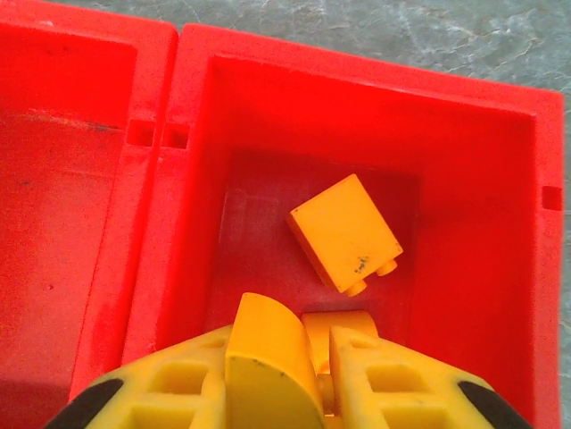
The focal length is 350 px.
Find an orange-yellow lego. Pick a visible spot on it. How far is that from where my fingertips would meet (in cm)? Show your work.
Where the fingertips would meet: pixel (290, 342), depth ≈ 9.3 cm
Orange-yellow lego: pixel (342, 231), depth ≈ 14.1 cm
Forward = object depth − fingertip depth = 14.1 − 9.3 = 4.8 cm
Right of the fingertips ≈ 2.1 cm
Down from the fingertips ≈ -2.7 cm
Distance = √(forward² + right² + down²) = √(4.8² + 2.1² + (-2.7)²) = 5.9 cm
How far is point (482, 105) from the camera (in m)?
0.10
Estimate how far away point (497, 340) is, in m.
0.11
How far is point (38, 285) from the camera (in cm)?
15.8
